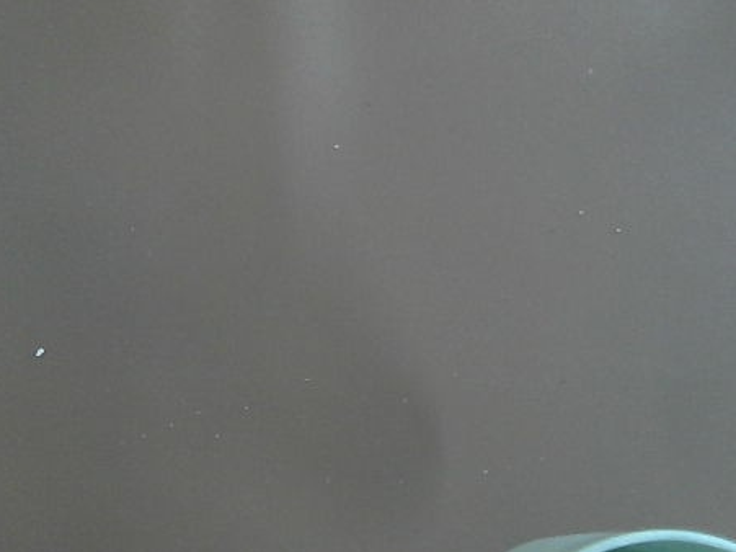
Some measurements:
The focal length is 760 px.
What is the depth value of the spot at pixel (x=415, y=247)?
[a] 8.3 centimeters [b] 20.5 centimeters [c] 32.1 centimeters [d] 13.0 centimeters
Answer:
[c]
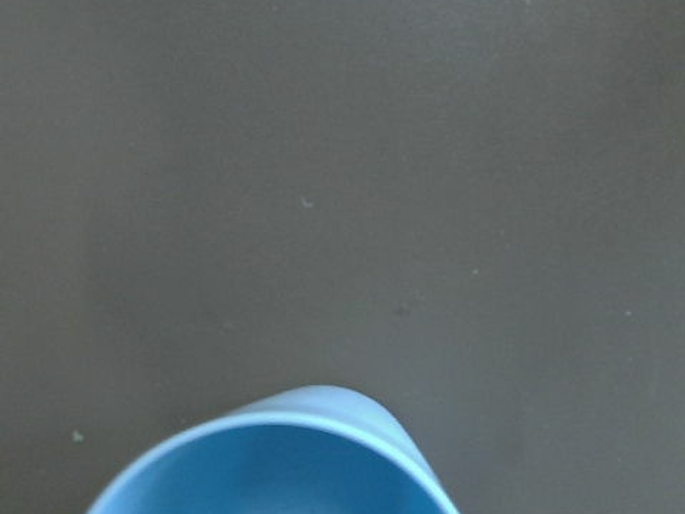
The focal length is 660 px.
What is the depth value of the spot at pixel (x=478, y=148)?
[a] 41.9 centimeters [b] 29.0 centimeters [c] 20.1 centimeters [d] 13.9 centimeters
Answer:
[c]
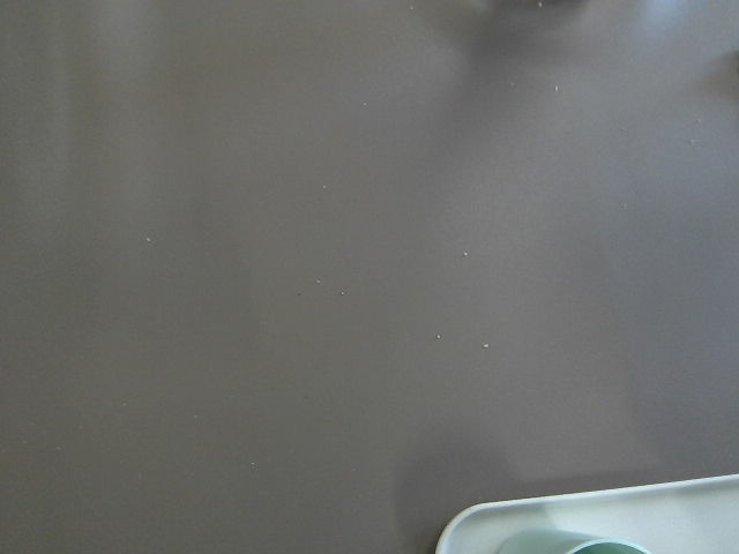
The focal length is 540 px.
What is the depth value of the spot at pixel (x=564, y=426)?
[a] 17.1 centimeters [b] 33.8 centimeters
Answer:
[b]
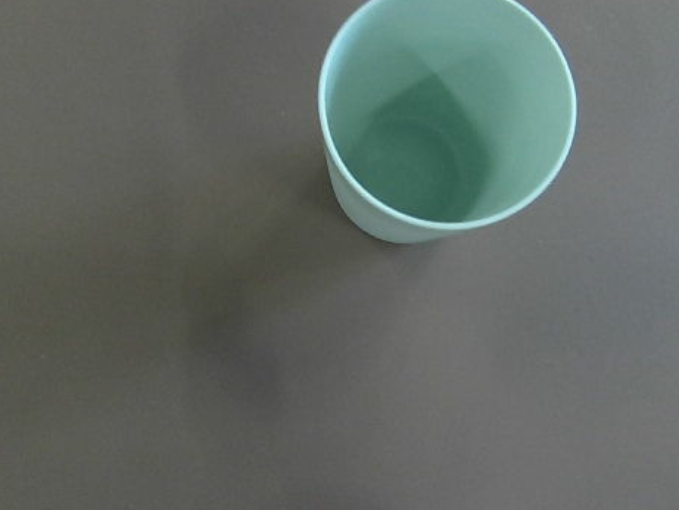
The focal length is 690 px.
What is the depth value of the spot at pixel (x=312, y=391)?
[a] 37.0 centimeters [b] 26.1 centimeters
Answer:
[b]
